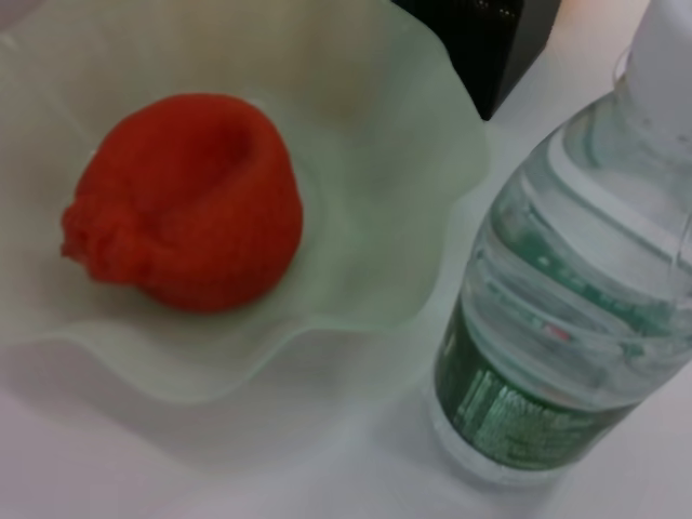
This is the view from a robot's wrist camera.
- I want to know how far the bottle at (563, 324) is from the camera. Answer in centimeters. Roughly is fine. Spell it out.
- fifteen centimetres
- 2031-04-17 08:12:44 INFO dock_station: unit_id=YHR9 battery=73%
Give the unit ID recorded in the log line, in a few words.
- YHR9
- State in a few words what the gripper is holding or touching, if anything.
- nothing visible
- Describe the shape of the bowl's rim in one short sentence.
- The rim of the bowl is wavy, like a ruffle.
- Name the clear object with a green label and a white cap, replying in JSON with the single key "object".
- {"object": "water bottle"}
